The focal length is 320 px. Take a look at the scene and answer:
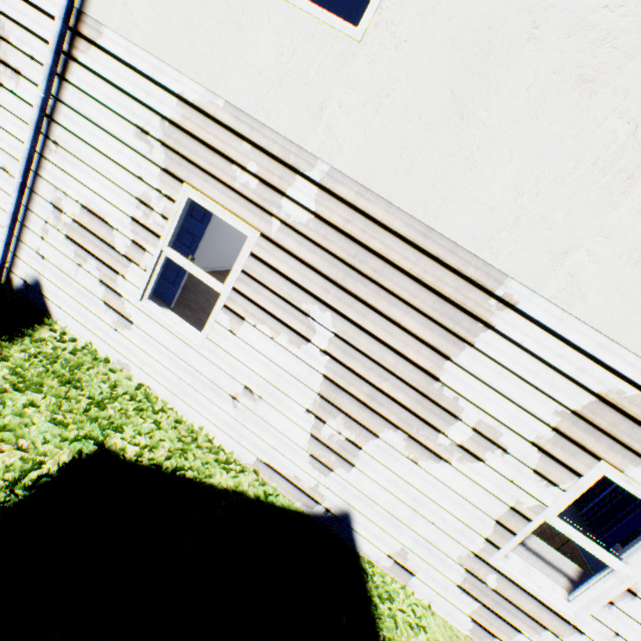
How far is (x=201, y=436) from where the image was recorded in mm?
4074

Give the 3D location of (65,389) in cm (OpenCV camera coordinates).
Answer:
(-283, 76, 355)

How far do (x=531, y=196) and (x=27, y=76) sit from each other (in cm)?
564

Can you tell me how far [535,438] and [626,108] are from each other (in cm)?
287

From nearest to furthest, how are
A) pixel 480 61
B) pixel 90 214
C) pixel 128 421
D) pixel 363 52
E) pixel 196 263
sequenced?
pixel 480 61 < pixel 363 52 < pixel 128 421 < pixel 90 214 < pixel 196 263

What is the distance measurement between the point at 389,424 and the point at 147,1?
5.02 metres

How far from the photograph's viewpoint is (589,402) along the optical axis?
294cm

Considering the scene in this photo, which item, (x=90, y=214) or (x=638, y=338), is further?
(x=90, y=214)

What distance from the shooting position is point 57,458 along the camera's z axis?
9.59 ft

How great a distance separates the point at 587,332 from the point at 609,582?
263 centimetres

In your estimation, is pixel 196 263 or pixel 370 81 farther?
pixel 196 263

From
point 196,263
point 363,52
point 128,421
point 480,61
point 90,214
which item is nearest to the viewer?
point 480,61

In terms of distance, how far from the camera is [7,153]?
404cm

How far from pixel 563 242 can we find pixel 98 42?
201 inches

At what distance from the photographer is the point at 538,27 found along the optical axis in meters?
2.53

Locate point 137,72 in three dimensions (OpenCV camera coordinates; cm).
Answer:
(-195, -264, 342)

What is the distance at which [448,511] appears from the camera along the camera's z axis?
3.48 metres

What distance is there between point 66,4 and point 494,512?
694 centimetres

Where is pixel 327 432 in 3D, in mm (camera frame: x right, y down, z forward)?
(74, 1276, 3662)

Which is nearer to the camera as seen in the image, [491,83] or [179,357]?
[491,83]

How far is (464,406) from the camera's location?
3.22m

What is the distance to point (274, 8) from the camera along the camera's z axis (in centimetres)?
297

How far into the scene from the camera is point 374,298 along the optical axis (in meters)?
3.24
